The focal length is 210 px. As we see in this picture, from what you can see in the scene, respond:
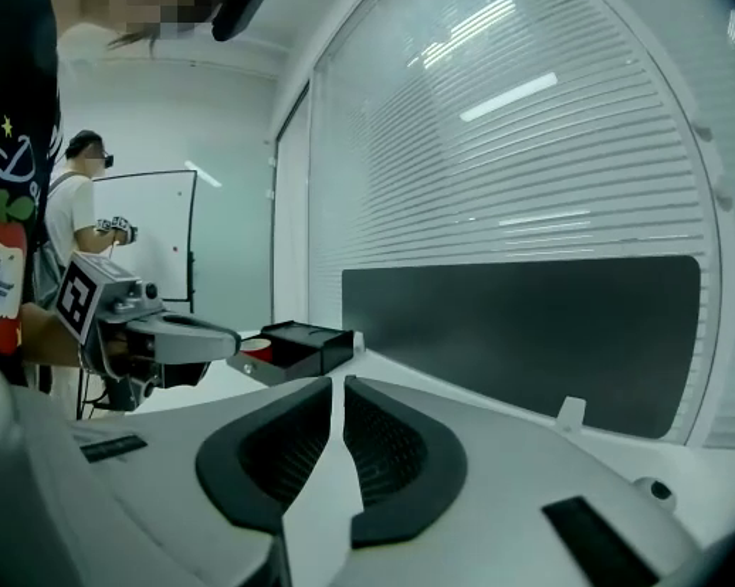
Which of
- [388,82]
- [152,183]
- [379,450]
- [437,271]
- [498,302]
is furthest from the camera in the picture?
[152,183]

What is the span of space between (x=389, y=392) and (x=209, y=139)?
93.51 inches

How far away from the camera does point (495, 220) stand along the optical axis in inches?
13.98

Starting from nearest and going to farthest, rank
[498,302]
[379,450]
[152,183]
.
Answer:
[379,450]
[498,302]
[152,183]

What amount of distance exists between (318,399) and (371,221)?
23.95 inches

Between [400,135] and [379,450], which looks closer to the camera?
[379,450]

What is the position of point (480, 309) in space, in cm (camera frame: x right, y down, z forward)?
(19.8, 3.1, 36.3)

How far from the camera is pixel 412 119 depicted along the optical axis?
0.47 metres

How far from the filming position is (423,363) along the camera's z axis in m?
0.47

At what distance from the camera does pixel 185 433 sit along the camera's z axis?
0.04 m

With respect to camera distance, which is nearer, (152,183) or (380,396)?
(380,396)

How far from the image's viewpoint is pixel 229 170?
1.48 m

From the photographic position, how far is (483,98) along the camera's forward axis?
315mm

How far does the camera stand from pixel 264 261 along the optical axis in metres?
1.73

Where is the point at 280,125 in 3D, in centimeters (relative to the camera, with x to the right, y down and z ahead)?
(-75.0, -150.1, 146.5)

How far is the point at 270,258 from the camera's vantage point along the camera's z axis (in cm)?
175.4

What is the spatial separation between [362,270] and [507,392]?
45.6cm

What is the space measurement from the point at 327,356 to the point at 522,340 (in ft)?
1.28

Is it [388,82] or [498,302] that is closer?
[498,302]

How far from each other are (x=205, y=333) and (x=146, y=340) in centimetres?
5.0

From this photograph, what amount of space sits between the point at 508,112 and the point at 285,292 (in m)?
1.72

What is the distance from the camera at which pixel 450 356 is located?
41.6 cm

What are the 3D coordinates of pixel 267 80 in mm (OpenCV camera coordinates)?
(-1042, -2351, 1517)
